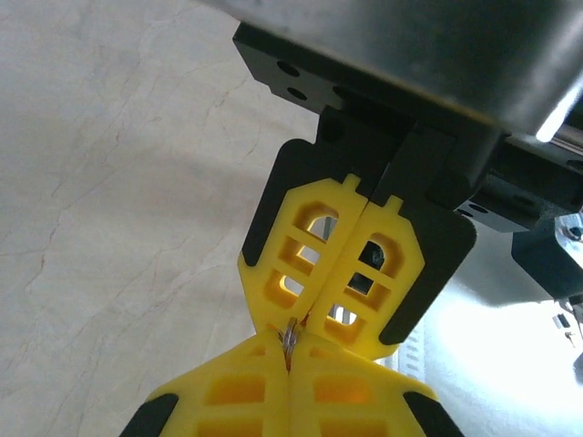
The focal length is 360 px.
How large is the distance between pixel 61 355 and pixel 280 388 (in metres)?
0.25

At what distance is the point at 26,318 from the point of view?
9.80 inches

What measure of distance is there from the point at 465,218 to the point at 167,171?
0.33 metres

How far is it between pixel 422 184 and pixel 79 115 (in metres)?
0.36

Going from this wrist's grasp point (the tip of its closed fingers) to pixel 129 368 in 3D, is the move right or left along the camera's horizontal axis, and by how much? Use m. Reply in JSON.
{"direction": "left", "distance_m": 0.118}

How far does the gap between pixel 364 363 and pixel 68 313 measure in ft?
0.86

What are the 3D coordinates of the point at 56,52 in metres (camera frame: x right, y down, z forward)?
(-0.233, -0.170, 0.359)

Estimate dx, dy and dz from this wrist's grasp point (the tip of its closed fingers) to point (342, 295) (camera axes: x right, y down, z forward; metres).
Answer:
(0.014, -0.015, 0.002)

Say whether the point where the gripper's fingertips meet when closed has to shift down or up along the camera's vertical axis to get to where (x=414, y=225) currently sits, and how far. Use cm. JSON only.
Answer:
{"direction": "up", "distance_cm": 3.4}

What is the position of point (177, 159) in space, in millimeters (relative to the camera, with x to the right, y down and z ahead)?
(-114, -62, 372)

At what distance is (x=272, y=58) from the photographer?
0.289 ft

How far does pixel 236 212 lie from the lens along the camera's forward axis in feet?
1.24

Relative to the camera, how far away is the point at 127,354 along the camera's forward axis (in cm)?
27.0

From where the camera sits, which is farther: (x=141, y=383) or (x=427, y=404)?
(x=141, y=383)

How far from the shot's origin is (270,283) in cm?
10.2

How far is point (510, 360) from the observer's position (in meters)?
0.49

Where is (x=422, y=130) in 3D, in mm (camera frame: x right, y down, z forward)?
(31, -20, 80)

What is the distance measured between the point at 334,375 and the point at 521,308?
622 millimetres

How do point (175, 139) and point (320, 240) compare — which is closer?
point (320, 240)

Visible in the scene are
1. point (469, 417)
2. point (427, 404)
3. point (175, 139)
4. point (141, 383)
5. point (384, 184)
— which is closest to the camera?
point (427, 404)

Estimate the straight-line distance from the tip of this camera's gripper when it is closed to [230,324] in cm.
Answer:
24.1

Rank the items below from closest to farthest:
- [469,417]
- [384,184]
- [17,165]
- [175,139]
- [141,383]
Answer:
1. [384,184]
2. [141,383]
3. [17,165]
4. [175,139]
5. [469,417]

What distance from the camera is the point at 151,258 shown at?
313mm

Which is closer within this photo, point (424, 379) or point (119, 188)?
point (119, 188)

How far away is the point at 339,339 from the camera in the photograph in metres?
0.10

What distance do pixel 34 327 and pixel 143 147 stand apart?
0.19m

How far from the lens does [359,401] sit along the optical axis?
7.3cm
